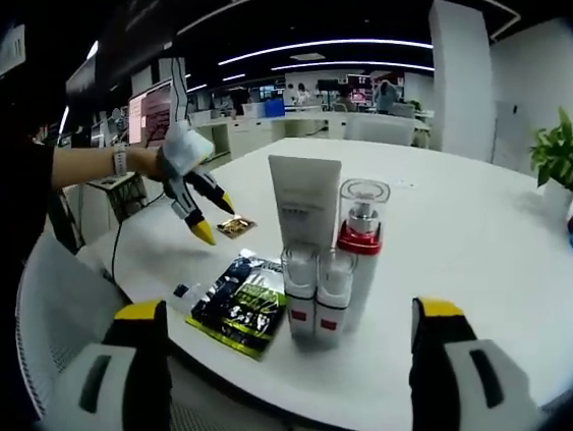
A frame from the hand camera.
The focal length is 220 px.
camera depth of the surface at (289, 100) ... 511 cm
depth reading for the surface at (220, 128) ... 344 cm
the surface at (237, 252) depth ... 36 cm
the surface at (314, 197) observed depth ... 16 cm
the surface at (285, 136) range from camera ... 304 cm
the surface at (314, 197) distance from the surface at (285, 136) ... 311 cm
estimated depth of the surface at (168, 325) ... 23 cm
